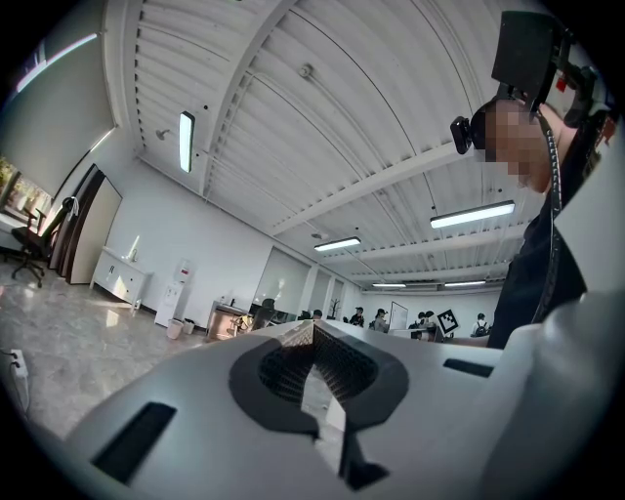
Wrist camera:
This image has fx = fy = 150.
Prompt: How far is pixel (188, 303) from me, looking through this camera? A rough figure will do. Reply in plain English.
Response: Pixel (188, 303) lies at roughly 2.5 m from the camera.

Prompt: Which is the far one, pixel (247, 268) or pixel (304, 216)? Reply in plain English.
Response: Of pixel (247, 268) and pixel (304, 216), the camera is farther from pixel (247, 268).

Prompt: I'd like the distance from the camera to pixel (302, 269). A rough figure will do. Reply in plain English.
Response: Pixel (302, 269) lies at roughly 4.9 m from the camera.

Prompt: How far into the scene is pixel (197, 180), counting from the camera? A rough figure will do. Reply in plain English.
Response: The picture puts pixel (197, 180) at a depth of 2.7 m.

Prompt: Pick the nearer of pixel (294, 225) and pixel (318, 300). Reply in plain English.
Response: Comparing pixel (294, 225) and pixel (318, 300), the smaller distance from the camera belongs to pixel (294, 225).

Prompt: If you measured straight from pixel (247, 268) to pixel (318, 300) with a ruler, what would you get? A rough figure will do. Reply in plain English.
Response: The Euclidean distance from pixel (247, 268) to pixel (318, 300) measures 2.7 m.

